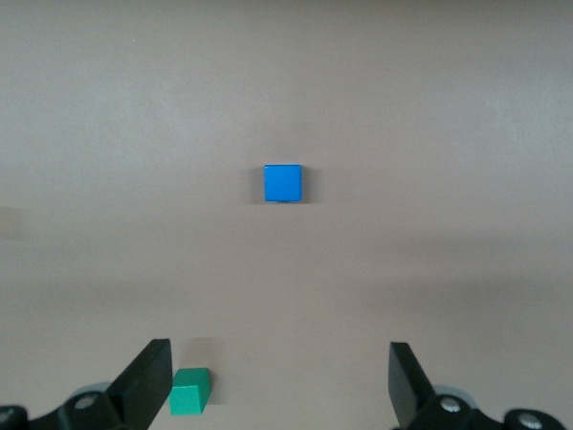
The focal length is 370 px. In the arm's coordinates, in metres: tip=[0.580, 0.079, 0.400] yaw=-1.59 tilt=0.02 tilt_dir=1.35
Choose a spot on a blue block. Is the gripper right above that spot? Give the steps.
Blue block: at (281, 178)
Going straight down, the gripper lands at: (304, 225)
Gap right in the picture ≈ -0.029 m
Gap up in the picture ≈ 0.072 m
Picture right, in the arm's axes = (cos(yaw), sin(yaw)) = (cos(-1.59), sin(-1.59)) = (-0.019, -1.000)
Picture up, in the arm's axes = (-sin(yaw), cos(yaw)) = (1.000, -0.019)
Move = gap right * picture right + gap up * picture up = -0.029 * (-0.019, -1.000) + 0.072 * (1.000, -0.019) = (0.073, 0.028) m
New position = tip + move = (0.580, 0.079) + (0.073, 0.028) = (0.653, 0.107) m
Distance to move = sqrt(0.073^2 + 0.028^2) = 0.078 m
Lined up (within 0.02 m)? 0.078 >= 0.02, so no
